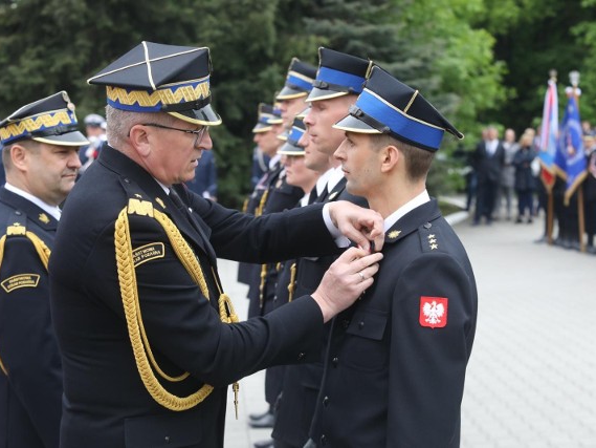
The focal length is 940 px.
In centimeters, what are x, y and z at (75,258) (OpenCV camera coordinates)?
(-67, 10, 282)

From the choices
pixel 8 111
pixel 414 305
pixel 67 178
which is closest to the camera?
pixel 414 305

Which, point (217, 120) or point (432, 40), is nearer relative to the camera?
point (217, 120)

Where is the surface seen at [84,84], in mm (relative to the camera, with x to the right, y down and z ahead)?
(-4278, -2789, 18779)

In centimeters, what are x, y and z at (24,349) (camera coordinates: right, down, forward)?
(-108, 50, 370)

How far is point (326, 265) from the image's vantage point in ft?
12.9

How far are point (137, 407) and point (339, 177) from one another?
6.25 ft

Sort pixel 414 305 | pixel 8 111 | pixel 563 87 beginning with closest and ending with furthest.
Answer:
pixel 414 305, pixel 8 111, pixel 563 87

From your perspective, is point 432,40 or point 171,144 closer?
point 171,144

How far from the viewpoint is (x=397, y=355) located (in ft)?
9.28

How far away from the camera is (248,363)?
2885 millimetres

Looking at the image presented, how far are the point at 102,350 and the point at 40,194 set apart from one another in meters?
1.49

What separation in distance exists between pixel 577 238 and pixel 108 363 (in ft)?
50.6

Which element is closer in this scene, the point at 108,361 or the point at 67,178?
the point at 108,361

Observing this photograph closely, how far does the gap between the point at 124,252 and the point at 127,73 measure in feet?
1.85

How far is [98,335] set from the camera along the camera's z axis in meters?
2.88

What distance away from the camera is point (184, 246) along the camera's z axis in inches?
113

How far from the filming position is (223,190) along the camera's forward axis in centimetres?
2012

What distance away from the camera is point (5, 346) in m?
3.73

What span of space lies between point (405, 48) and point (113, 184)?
18307mm

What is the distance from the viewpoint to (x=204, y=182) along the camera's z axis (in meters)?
15.1

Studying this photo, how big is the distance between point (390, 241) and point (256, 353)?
569 millimetres

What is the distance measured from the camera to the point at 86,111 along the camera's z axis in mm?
18357
